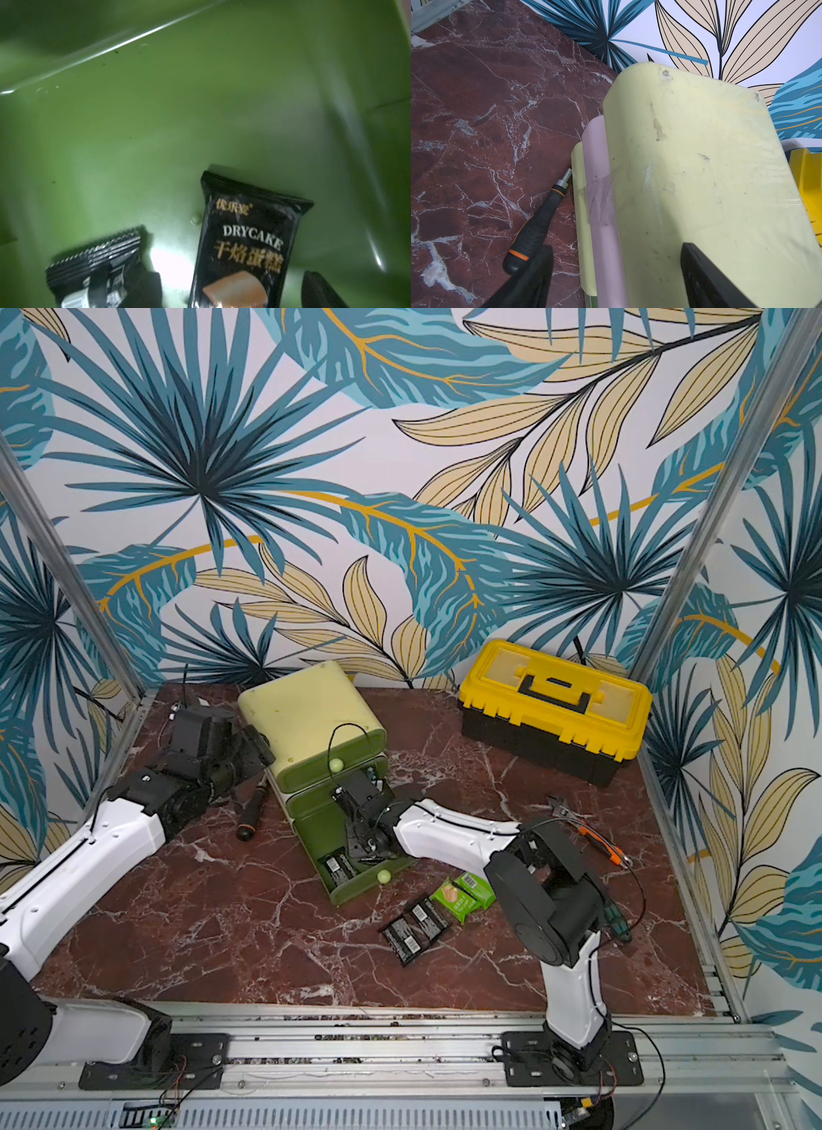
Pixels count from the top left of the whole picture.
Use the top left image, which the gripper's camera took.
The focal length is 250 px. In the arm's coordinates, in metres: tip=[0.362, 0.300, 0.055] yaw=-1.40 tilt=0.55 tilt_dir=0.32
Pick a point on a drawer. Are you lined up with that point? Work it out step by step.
Drawer: at (264, 118)
Where the gripper would land: (235, 266)
Gap right in the picture ≈ 0.014 m
Gap up in the picture ≈ 0.066 m
Picture right, in the arm's axes = (cos(yaw), sin(yaw)) = (cos(-1.40), sin(-1.40)) = (0.170, -0.985)
Picture up, in the arm's axes = (-sin(yaw), cos(yaw)) = (0.985, 0.170)
Move = gap right × picture right + gap up × picture up = 0.014 × (0.170, -0.985) + 0.066 × (0.985, 0.170) = (0.067, -0.003) m
New position = tip + move = (0.362, 0.300) + (0.067, -0.003) = (0.429, 0.297) m
Distance to move = √(0.067² + (-0.003)²) = 0.067 m
Lined up (within 0.02 m)? 0.067 ≥ 0.02, so no
